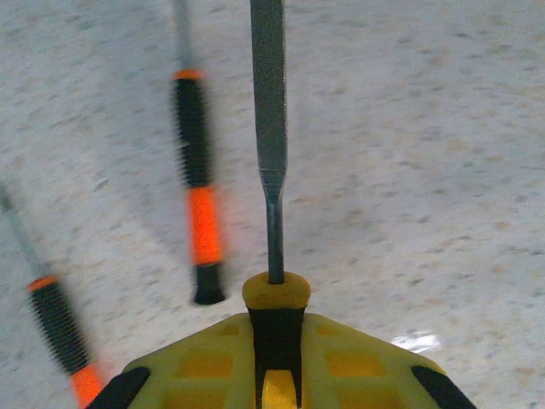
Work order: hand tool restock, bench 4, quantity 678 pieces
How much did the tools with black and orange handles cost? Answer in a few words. Can't tell from the photo
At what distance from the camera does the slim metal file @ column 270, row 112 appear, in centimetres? 7.8cm.
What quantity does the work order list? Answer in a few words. 678 pieces
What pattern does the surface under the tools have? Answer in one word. Speckled
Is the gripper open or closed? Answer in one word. Closed
